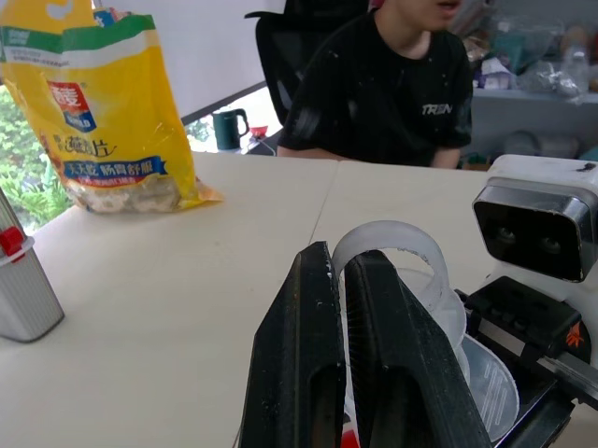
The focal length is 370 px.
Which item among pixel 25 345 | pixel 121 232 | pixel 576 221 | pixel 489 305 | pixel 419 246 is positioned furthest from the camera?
pixel 121 232

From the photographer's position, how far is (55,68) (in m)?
0.412

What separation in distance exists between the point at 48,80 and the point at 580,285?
1.732ft

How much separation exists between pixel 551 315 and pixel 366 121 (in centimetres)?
78.7

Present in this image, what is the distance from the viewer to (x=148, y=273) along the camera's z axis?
429mm

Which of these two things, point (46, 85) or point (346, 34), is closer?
point (46, 85)

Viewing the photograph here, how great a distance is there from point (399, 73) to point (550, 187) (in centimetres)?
80.4

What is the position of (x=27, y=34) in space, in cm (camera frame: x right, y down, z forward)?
(-31.4, -22.3, 42.0)

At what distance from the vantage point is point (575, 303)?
0.163 meters

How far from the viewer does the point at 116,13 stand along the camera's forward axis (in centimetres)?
40.7

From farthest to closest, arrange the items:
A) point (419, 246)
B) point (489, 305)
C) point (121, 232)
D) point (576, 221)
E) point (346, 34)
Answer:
1. point (346, 34)
2. point (121, 232)
3. point (489, 305)
4. point (576, 221)
5. point (419, 246)

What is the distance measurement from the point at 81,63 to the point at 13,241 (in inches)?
8.47

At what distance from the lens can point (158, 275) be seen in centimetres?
42.5

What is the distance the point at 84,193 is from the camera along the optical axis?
50.1 centimetres

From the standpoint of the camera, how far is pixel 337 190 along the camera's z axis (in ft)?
1.964

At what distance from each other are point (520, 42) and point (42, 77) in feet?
5.002

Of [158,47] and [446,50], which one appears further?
[446,50]

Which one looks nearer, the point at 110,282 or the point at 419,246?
the point at 419,246

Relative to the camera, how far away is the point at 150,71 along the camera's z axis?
0.439 metres

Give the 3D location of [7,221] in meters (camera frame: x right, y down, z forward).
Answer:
(-0.244, -0.004, 0.304)

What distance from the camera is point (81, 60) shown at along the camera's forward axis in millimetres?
399

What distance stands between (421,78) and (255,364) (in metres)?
0.937

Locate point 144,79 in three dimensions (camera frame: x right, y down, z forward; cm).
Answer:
(-18.6, -17.7, 43.8)
